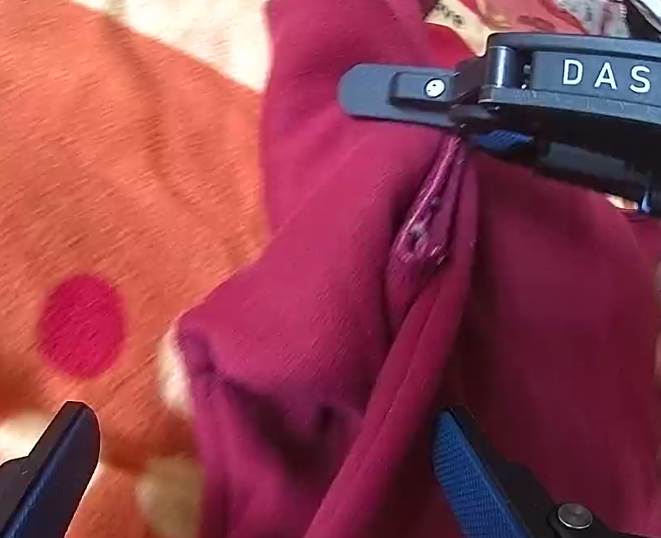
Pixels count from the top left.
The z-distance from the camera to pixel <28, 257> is 126 millimeters.
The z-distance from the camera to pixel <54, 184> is 140 millimeters.
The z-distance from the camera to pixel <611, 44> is 89 millimeters.
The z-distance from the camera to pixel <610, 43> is 90 millimeters.
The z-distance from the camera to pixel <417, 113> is 147 millimeters.
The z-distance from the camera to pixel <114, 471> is 117 millimeters.
